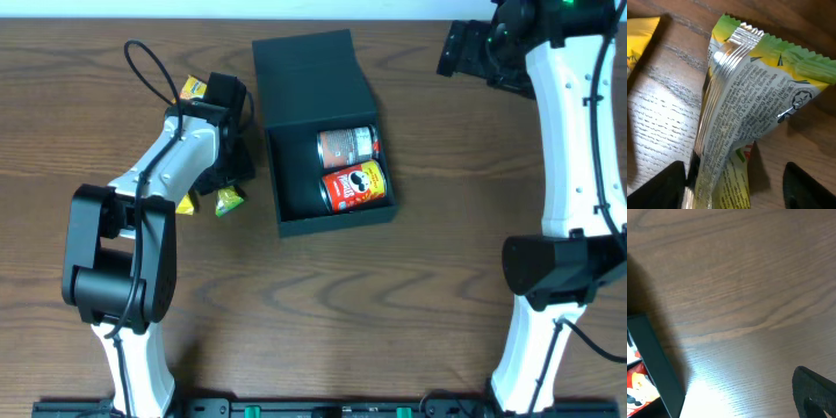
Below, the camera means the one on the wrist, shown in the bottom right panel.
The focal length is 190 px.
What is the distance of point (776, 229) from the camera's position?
338 mm

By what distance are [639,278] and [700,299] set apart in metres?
0.119

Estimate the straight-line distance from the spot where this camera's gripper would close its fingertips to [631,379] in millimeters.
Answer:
242

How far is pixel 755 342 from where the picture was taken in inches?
13.96

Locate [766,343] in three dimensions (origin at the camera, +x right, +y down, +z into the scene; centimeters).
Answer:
(6.2, 5.4, 35.6)

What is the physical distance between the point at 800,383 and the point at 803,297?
0.935ft

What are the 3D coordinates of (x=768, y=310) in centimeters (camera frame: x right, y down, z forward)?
(6.4, -0.6, 35.0)

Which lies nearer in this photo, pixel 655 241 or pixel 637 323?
pixel 637 323

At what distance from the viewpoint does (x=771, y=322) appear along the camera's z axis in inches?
13.90

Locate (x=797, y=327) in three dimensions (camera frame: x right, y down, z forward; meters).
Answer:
(0.116, 0.024, 0.357)

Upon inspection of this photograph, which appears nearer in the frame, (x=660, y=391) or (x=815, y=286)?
(x=660, y=391)

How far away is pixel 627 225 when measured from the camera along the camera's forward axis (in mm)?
316

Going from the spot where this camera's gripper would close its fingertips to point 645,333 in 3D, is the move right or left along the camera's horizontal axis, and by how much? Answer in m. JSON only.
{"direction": "left", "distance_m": 0.130}

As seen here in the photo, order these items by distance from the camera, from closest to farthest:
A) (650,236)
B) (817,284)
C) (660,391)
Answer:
(660,391)
(650,236)
(817,284)

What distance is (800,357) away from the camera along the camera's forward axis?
1.193 ft

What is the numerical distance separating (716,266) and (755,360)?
186mm

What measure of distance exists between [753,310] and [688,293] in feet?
0.402

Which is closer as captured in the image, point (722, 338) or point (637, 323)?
point (637, 323)

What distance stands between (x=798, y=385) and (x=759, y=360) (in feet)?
0.894

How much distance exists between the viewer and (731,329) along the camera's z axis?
34.9cm

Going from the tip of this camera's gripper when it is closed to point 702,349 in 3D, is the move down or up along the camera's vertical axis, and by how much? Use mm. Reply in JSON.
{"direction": "down", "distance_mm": 33}

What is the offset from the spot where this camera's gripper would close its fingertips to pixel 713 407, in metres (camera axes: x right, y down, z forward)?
(-0.020, 0.147, 0.268)

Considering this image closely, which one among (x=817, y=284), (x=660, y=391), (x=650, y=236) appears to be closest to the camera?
(x=660, y=391)

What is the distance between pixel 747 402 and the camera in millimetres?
365

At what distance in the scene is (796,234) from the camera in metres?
0.341

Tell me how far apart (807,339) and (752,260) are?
0.568 feet

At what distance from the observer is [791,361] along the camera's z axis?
36.3 centimetres
